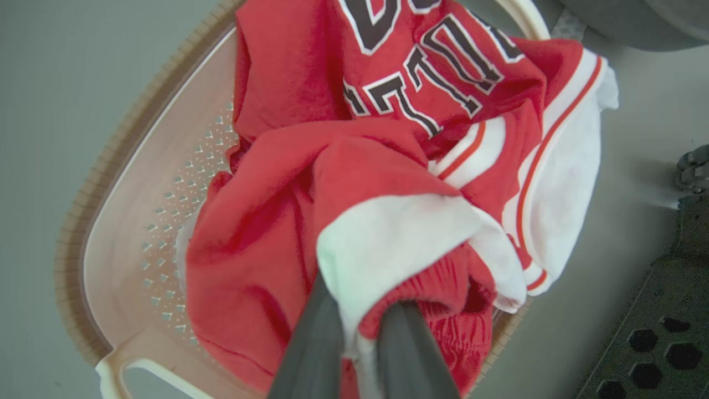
> The basket at (139, 233): how much farther than the point at (515, 61)? A rough figure will do. Tell me briefly.
Close to 3 centimeters.
> Would you say the point at (241, 61) sits under 30 centimeters away from the camera?
Yes.
> What's the camera depth reading for the point at (329, 55)? A rough figure will do. Tell me briefly.
Maybe 15 centimeters.
> Of the point at (174, 372) and the point at (230, 132), which lies nearer to the camera? Tell me briefly.
That's the point at (174, 372).
> Compute the depth of the point at (584, 185) in camera coordinates. A rough figure will do. Tell me briefly.
15 centimeters, roughly.
